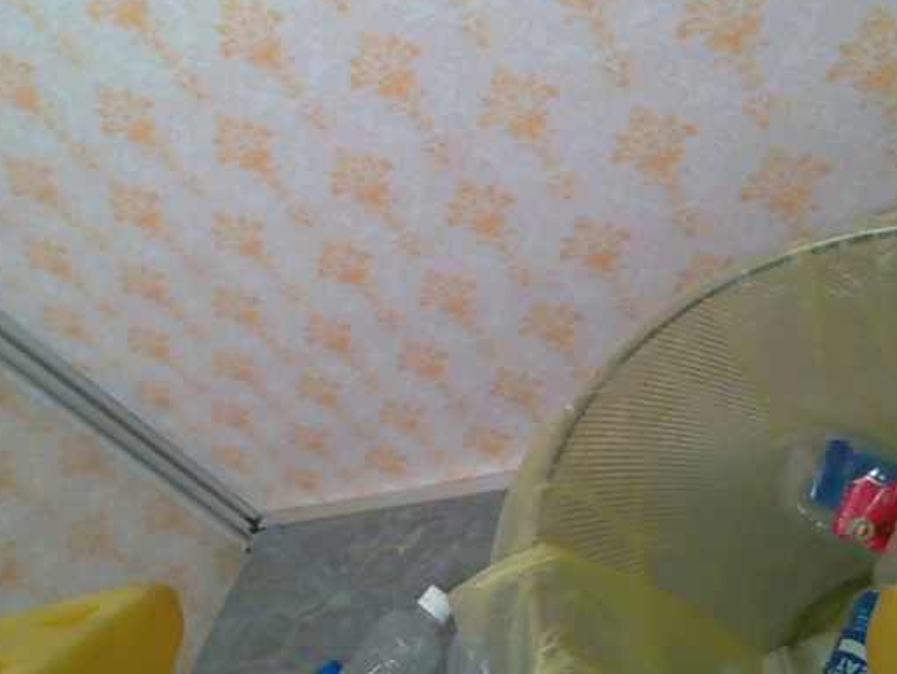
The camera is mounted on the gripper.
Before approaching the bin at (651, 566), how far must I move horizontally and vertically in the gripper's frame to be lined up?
right 6.2 cm / down 16.6 cm
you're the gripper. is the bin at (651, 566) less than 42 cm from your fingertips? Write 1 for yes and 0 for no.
1
